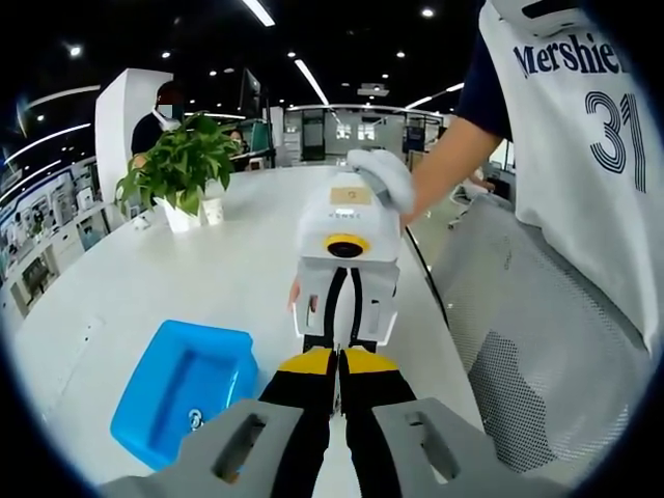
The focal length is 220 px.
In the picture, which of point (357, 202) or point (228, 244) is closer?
point (357, 202)

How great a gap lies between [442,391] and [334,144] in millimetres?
5858

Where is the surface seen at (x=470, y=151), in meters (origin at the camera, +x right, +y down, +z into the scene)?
(0.181, -0.130, 0.230)

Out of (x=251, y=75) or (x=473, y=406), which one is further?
(x=251, y=75)

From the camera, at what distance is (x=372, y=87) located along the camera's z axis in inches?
163.69

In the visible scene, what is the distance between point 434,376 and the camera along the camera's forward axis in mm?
193

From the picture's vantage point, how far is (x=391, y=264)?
175mm

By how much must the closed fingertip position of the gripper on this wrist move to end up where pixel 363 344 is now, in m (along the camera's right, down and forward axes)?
(0.019, 0.016, 0.044)

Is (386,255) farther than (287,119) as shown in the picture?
No

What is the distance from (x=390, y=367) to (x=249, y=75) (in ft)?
5.959

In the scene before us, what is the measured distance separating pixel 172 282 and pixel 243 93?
143.6 centimetres

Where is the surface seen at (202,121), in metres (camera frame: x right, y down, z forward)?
(-0.373, -0.360, 0.456)

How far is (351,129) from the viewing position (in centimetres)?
506.8

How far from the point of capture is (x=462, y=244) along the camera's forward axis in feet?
0.988

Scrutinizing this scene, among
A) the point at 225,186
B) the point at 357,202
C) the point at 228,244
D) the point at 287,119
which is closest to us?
the point at 357,202

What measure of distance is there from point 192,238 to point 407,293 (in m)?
0.545

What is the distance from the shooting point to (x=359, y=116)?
4.925 metres

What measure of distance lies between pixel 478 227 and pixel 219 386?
0.396 metres

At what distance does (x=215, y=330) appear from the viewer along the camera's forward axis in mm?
193

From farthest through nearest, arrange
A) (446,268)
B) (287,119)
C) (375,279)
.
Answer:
(287,119) > (446,268) > (375,279)

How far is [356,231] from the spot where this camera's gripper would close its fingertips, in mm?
71

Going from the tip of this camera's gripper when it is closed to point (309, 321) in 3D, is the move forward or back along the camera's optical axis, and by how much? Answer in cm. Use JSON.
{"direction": "forward", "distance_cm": 5.6}

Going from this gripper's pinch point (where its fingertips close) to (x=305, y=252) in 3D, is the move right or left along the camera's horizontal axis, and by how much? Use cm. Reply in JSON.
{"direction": "left", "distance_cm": 2.5}

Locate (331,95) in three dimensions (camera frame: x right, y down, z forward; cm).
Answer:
(-9.1, -396.7, 464.4)

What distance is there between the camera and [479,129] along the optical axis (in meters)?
0.218

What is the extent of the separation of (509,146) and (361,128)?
144.65 inches

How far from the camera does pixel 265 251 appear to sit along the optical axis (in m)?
0.441
